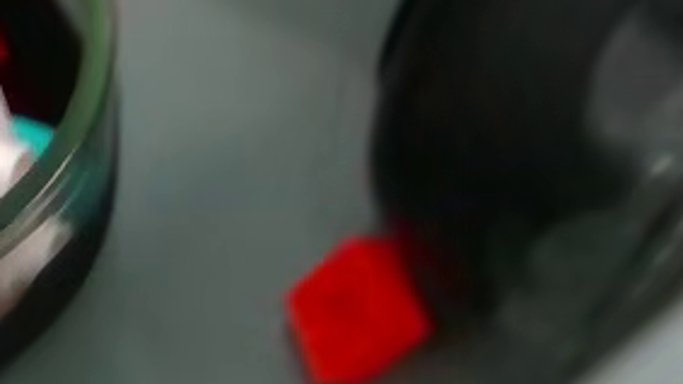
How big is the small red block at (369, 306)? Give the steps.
Physical size ≈ 2.0 cm
Edge pixels: (296, 340), (413, 287)
Size in pixels = √((413 - 296)² + (340 - 287)²) = 128 px
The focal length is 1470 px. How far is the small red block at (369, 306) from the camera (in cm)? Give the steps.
Depth = focal length · physical size / size in pixels = 1470 · 2.0 / 128 = 23.0 cm
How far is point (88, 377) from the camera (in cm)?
22.3
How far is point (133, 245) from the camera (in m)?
0.231
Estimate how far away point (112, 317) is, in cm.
22.7
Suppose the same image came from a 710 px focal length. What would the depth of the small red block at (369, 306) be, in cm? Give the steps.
Depth = focal length · physical size / size in pixels = 710 · 2.0 / 128 = 11.1 cm
